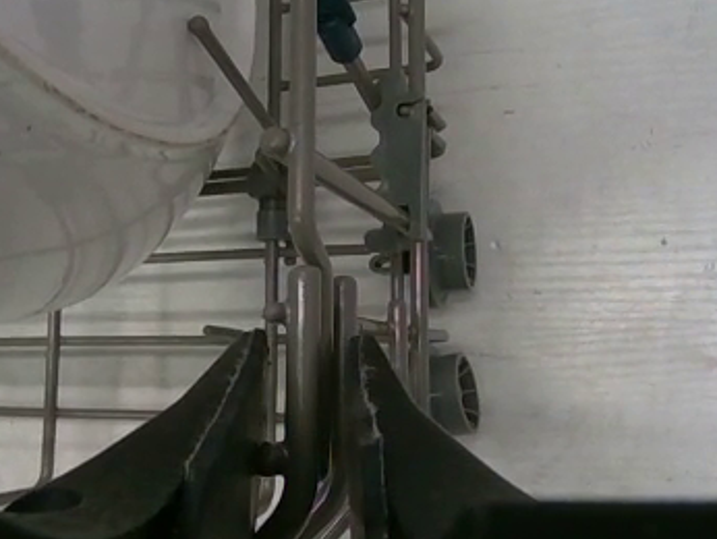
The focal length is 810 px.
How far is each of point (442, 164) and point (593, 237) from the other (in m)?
0.059

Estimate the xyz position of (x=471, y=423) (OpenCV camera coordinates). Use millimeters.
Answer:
(36, 49, 258)

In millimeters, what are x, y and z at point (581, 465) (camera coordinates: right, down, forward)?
(72, 64, 266)

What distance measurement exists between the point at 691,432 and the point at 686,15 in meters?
0.138

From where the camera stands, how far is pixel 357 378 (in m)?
0.119

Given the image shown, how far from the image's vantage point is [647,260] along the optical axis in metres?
0.268

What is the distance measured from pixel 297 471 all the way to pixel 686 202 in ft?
0.606

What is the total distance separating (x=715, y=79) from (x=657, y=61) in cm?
2.0

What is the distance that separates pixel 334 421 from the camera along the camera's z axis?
14.4cm

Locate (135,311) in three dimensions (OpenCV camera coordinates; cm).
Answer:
(-9.0, 1.7, 32.8)

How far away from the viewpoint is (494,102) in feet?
0.958

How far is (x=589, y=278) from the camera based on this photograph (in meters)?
0.273

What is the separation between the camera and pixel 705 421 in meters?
0.255

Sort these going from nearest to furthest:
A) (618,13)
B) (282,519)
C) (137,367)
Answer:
(282,519)
(618,13)
(137,367)

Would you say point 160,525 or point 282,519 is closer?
point 160,525

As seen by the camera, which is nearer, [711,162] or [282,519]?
[282,519]

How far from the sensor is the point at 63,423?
33.3 cm

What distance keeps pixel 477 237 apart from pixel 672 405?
0.084 m

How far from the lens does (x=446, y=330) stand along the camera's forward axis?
11.20 inches

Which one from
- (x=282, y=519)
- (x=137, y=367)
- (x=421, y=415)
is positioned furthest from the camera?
(x=137, y=367)

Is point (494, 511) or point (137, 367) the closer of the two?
point (494, 511)

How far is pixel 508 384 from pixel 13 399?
0.209 m

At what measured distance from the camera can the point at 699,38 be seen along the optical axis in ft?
0.894
